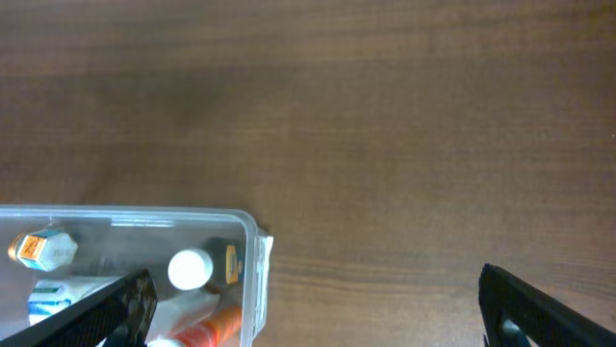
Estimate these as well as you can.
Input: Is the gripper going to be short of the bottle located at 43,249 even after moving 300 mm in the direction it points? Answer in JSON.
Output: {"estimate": false}
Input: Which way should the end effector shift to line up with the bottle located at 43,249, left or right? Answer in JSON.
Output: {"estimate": "left"}
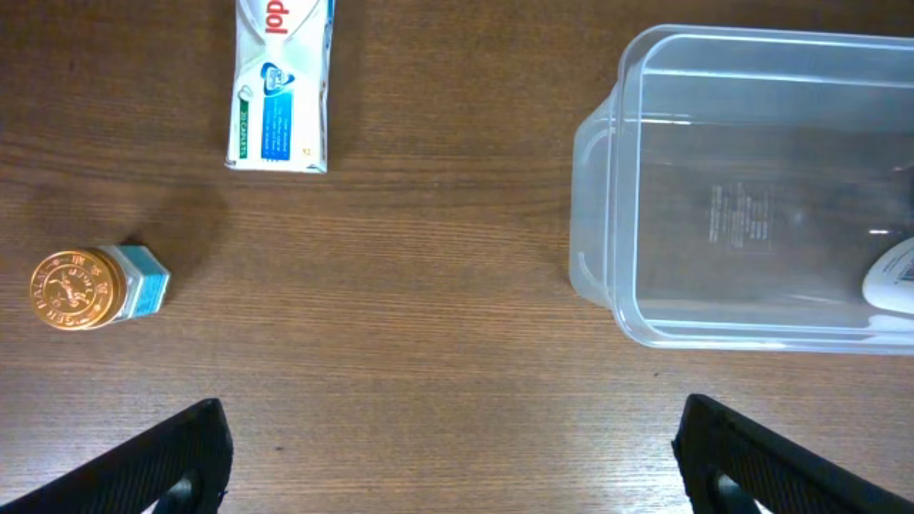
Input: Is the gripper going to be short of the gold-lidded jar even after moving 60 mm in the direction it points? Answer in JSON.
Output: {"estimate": true}
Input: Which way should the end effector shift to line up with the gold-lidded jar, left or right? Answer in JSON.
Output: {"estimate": "left"}
